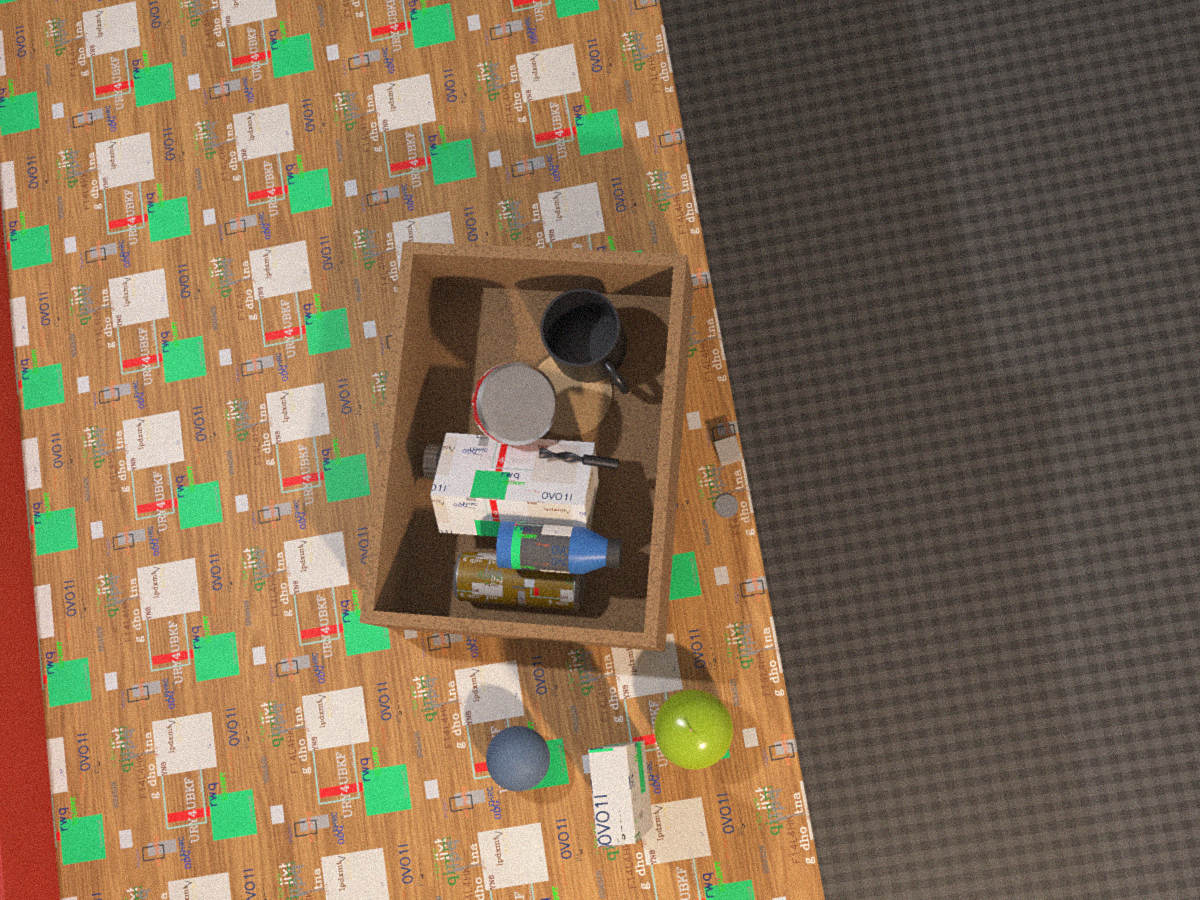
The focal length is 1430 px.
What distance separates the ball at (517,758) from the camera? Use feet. 4.8 ft
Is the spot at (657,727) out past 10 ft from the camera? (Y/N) N
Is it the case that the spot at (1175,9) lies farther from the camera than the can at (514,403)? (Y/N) Y
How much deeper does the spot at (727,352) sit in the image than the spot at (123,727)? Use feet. 2.1 ft
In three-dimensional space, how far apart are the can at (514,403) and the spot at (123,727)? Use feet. 1.9 ft
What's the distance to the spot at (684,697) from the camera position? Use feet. 4.7 ft
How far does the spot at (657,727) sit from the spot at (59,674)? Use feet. 2.2 ft
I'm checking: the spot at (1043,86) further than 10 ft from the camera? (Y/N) N
